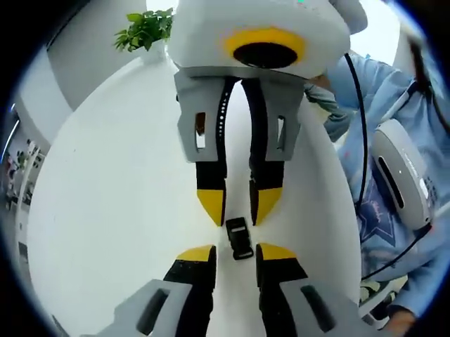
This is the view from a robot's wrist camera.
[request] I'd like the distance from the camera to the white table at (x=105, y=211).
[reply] roughly 0.151 m
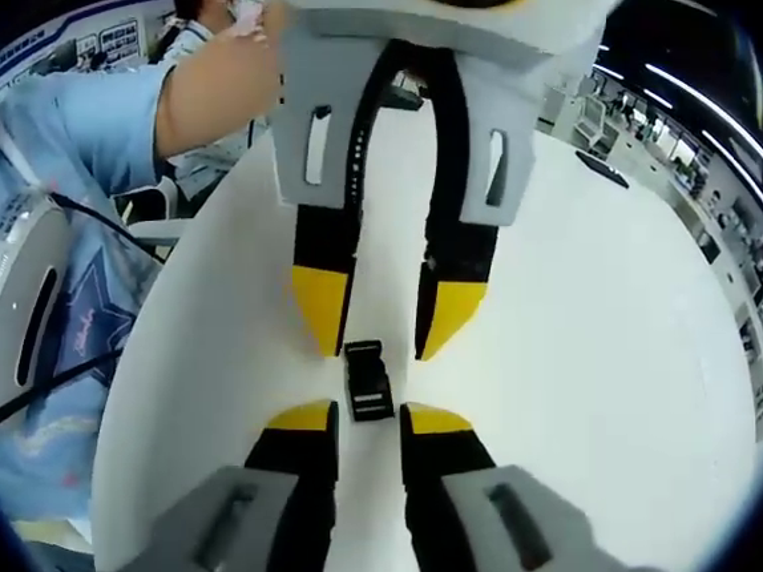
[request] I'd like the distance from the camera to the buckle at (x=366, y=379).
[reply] roughly 0.127 m
